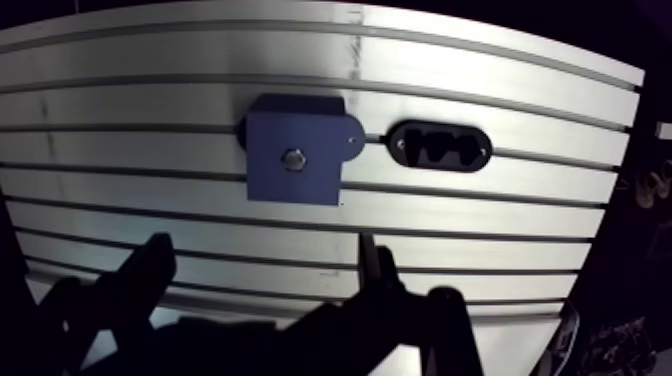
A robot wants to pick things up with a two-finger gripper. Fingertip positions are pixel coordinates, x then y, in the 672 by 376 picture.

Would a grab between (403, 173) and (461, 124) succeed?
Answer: No

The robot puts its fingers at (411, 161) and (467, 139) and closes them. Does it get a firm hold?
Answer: No

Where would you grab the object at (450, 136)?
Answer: [[435, 178], [446, 120]]

